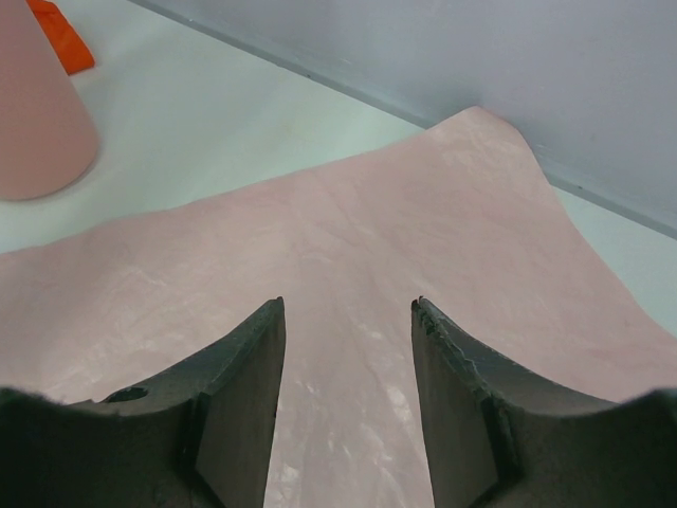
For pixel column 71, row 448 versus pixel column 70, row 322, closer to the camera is pixel column 71, row 448.
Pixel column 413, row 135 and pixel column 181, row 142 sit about 25 centimeters from each other.
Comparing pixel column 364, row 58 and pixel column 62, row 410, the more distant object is pixel column 364, row 58.
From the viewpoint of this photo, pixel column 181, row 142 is 48 centimeters away.
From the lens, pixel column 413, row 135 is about 51 centimeters away.
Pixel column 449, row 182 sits 49 centimeters from the camera.
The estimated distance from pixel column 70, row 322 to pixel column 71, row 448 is 38 centimeters.
